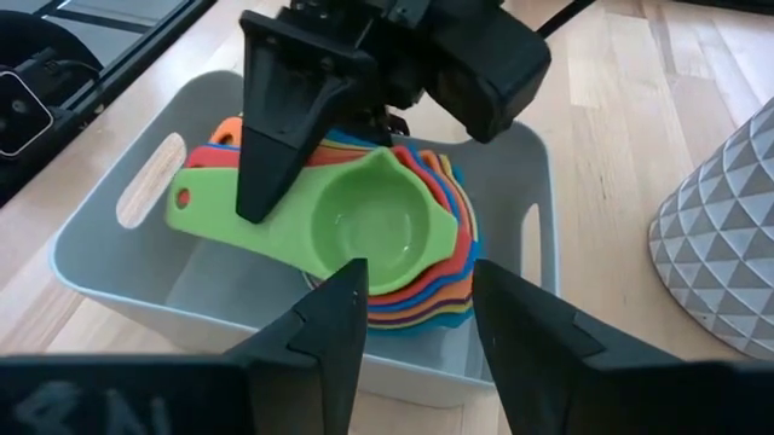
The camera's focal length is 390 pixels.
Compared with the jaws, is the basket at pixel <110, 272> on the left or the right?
left
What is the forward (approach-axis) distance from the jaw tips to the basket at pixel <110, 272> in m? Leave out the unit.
0.064
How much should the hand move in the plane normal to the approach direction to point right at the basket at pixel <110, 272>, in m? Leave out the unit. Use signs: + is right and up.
(-0.139, -0.032)
